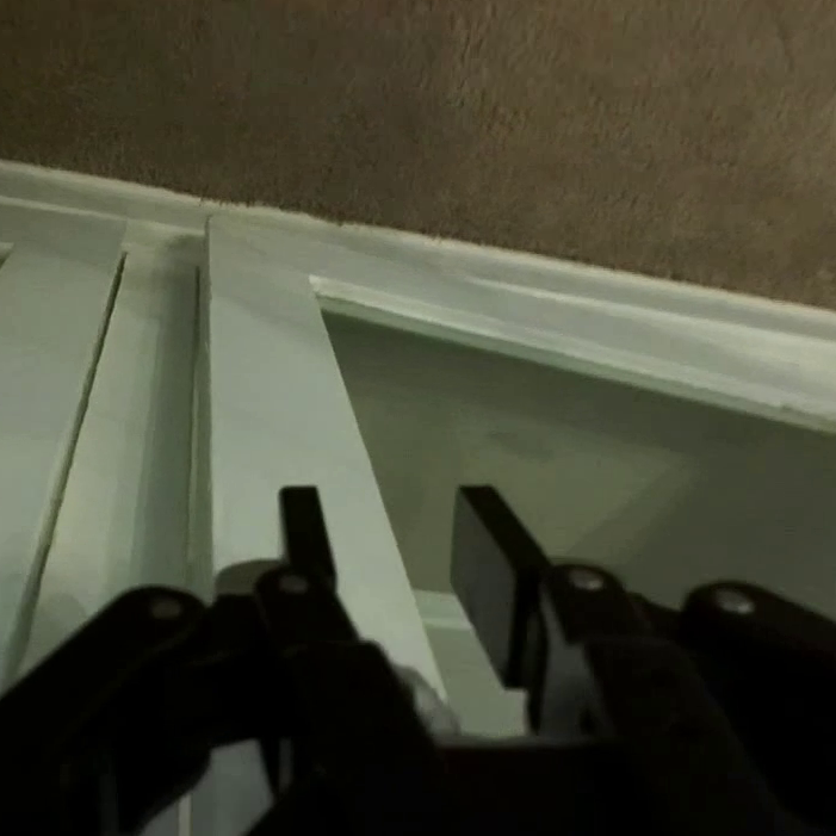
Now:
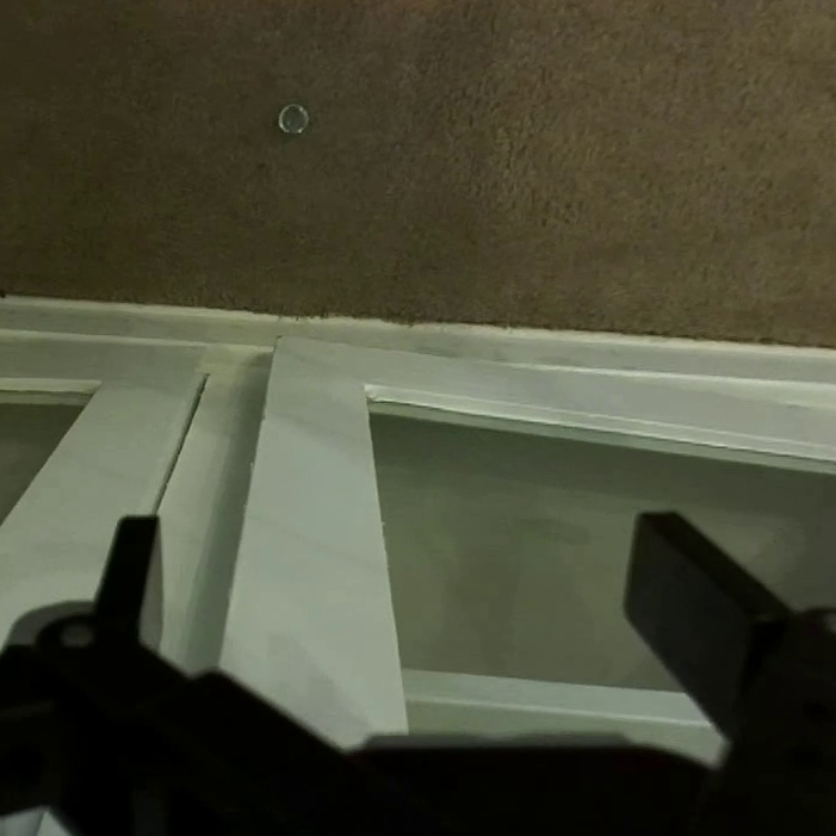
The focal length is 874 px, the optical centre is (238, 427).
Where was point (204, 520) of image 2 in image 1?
[149, 409]
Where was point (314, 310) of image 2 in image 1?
[240, 196]
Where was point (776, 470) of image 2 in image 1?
[692, 402]
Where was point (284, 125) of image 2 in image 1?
out of view
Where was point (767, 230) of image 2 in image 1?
[698, 164]
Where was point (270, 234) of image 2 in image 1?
[201, 103]
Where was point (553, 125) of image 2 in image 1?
[514, 23]
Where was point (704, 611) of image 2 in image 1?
on the gripper
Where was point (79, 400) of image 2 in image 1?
out of view
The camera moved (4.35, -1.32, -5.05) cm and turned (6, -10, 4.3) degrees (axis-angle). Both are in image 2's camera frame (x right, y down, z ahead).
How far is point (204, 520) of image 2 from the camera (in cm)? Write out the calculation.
Match in image 1: (149, 409)
Lens distortion: small
Corrected for the turn = (149, 409) rotated by (-6, 10, -4.3) degrees = (304, 502)
Disparity in x = 304 - 204 = 100 px
Pixels from centre = 304 - 238 = 66 px
Depth = (focal length × move right - pixels from centre × move ahead) / disparity = (874 × 4.35 - 66 × (-5.05)) / 100 = (3801.9 - (-333.3)) / 100 = 4135.2 / 100 = 41.4 cm
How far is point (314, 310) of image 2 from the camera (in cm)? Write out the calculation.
Match in image 1: (240, 196)
Lens distortion: small
Corrected for the turn = (240, 196) rotated by (-6, 10, -4.3) degrees = (378, 284)
Disparity in x = 378 - 314 = 64 px
Pixels from centre = 378 - 238 = 140 px
Depth = (focal length × move right - pixels from centre × move ahead) / disparity = (874 × 4.35 - 140 × (-5.05)) / 64 = (3801.9 - (-707)) / 64 = 4508.9 / 64 = 70.5 cm
